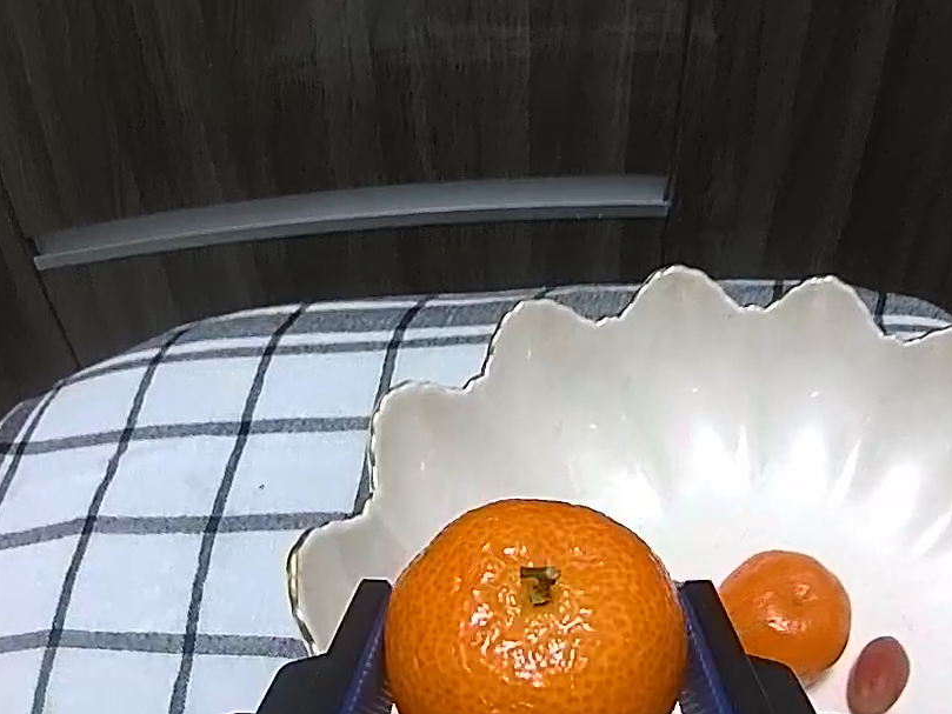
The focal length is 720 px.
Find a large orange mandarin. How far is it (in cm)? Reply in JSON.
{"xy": [532, 631], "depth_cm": 9.1}
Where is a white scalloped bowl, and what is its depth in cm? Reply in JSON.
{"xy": [708, 424], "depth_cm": 27.6}
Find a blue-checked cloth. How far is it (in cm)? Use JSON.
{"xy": [94, 599], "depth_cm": 24.0}
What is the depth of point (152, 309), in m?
0.619
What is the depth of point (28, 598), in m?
0.236
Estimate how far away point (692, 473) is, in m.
0.274
